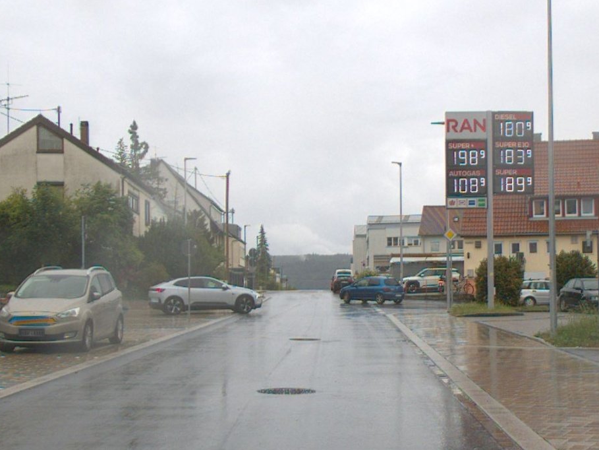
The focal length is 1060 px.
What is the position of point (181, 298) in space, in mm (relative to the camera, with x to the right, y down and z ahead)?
(-4947, 2957, 45126)

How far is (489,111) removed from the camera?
41.1m

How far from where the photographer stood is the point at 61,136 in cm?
5964

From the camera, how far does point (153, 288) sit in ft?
149

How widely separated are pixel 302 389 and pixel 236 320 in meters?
31.0

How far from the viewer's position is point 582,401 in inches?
500

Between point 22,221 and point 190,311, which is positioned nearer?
point 190,311

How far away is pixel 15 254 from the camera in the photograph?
180 feet

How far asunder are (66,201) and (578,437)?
47068 mm

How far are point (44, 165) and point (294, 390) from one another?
154 ft

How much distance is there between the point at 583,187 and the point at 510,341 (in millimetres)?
42955

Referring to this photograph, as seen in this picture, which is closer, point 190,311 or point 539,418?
point 539,418

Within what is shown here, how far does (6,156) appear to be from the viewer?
2344 inches

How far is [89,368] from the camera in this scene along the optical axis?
1811 centimetres

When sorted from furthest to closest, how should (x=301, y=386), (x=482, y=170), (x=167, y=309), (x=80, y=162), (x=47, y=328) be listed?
(x=80, y=162) > (x=167, y=309) > (x=482, y=170) > (x=47, y=328) > (x=301, y=386)

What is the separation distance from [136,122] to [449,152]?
4029cm

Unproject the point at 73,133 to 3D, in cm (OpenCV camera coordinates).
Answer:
(-1240, -477, 5989)

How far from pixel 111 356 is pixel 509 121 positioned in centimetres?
2478

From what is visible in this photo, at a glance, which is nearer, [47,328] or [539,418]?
[539,418]

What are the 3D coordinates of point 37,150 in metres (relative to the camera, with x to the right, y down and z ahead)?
(-14.28, -3.86, 59.59)

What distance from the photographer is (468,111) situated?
41.1 m

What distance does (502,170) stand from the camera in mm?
40970

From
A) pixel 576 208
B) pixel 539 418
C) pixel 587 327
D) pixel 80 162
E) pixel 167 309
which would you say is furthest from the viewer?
pixel 576 208
